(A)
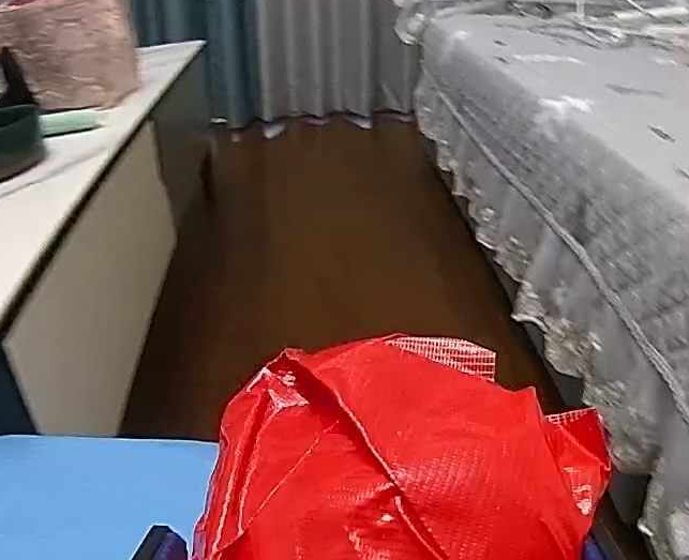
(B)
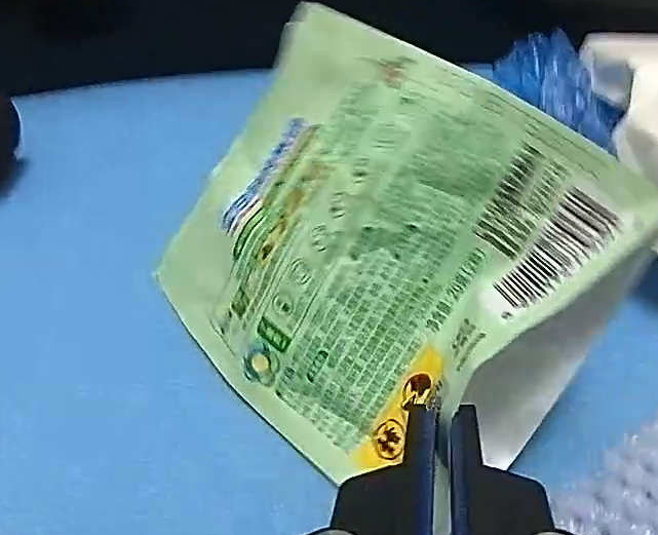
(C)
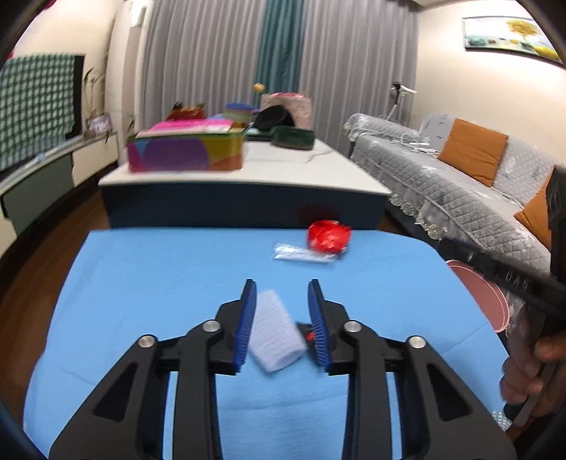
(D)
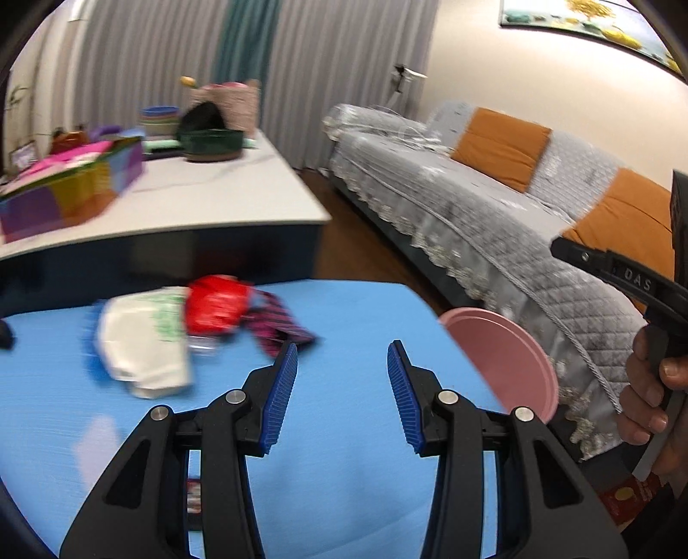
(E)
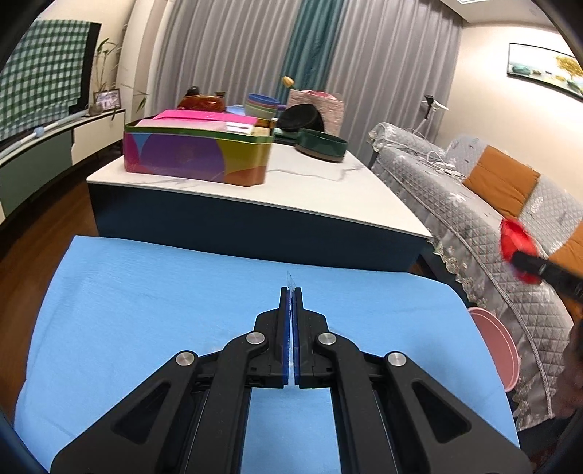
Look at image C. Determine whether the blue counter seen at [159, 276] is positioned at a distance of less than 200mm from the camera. Nope.
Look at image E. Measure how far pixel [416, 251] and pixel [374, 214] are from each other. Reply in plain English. Roughly 110mm in a straight line.
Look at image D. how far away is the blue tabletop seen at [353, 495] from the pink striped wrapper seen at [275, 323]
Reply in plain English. 180mm or so.
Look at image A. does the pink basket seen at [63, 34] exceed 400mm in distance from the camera Yep.
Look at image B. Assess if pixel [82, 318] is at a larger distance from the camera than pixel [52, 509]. Yep.
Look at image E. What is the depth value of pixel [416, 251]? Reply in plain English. Somewhere near 361mm.
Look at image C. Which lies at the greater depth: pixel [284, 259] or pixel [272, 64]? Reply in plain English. I'd go with pixel [272, 64].
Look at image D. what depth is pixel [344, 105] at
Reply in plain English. Roughly 1433mm.
